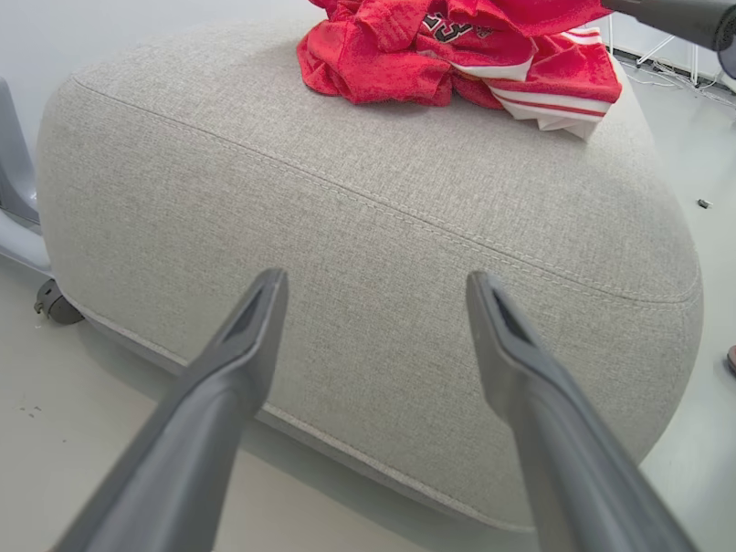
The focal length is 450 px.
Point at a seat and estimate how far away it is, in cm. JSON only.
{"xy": [373, 221], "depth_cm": 28.1}
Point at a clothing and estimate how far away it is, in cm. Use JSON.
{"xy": [455, 29], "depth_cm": 31.6}
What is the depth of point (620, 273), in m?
0.27
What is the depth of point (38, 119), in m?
0.58
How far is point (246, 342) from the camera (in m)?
0.08
